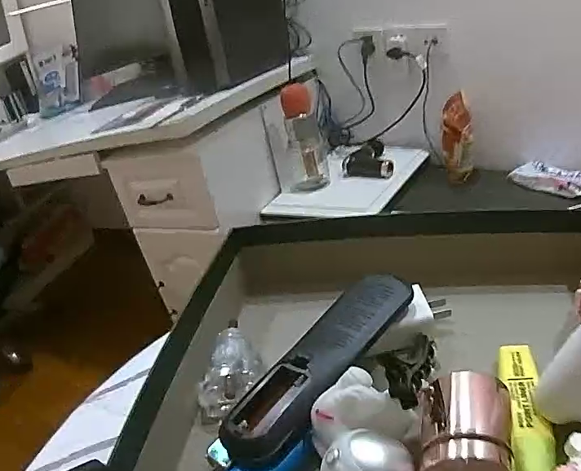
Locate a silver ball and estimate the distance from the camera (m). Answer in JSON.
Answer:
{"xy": [366, 465], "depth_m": 0.191}

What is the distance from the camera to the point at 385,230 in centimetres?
35.1

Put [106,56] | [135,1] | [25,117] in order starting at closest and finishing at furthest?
1. [135,1]
2. [106,56]
3. [25,117]

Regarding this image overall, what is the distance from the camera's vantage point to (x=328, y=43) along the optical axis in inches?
49.84

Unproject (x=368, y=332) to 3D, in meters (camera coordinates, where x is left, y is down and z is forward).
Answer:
(-0.043, 0.054, 0.274)

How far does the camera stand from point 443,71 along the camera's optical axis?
1.143 metres

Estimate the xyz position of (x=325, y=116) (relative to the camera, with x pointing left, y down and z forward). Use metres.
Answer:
(-0.085, -0.322, 1.337)

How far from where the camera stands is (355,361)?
10.38 inches

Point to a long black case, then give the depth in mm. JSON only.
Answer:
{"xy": [330, 359], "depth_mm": 261}

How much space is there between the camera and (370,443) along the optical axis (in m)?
0.199

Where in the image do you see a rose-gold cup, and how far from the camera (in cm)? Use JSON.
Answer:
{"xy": [464, 441], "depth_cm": 18.8}

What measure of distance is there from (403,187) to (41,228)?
1643mm

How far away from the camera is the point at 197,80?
43.97 inches

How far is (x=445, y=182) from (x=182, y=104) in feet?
2.063

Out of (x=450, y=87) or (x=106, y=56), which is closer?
(x=450, y=87)

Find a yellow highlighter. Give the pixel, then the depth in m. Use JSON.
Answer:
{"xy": [525, 424], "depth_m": 0.211}

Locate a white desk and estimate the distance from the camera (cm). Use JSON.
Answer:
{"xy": [150, 139], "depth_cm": 100.0}

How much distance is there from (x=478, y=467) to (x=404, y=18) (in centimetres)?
115.1

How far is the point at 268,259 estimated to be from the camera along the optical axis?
0.380 m

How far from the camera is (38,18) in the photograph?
179.6 cm

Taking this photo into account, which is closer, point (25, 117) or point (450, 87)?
point (450, 87)

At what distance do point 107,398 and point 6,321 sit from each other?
1.915 m
